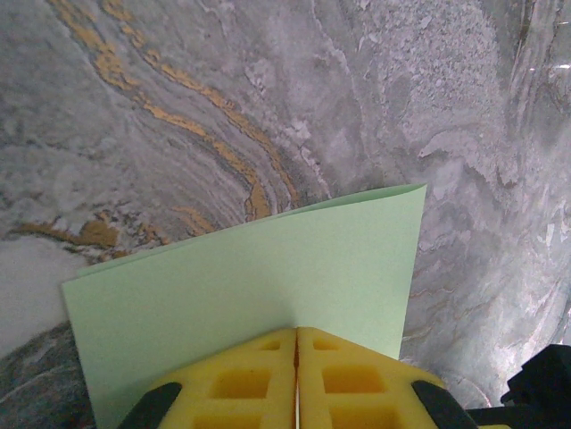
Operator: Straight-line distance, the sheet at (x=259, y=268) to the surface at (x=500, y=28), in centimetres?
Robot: My estimate is 13.7 cm.
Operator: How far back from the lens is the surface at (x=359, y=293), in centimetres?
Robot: Approximately 10.9 cm.
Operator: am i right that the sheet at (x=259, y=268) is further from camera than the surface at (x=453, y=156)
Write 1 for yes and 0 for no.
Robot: 0
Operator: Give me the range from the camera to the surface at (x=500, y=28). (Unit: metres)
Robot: The depth is 0.137 m.
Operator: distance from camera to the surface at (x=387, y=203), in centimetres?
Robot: Close to 10.7 cm.
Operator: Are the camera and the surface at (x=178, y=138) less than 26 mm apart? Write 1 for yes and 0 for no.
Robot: 0
